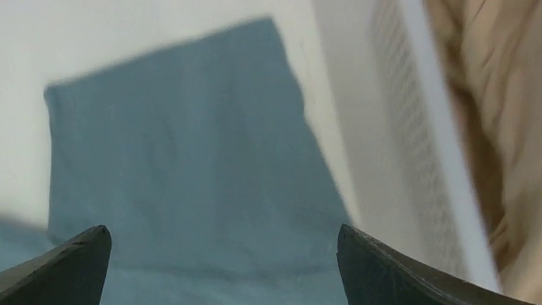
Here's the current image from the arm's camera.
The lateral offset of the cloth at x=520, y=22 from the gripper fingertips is 15.3 cm to the right.
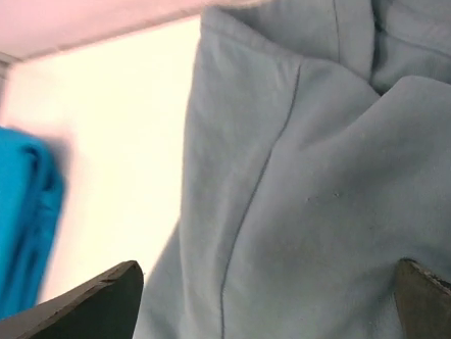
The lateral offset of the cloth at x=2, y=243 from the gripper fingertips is 22.8 cm to the left.
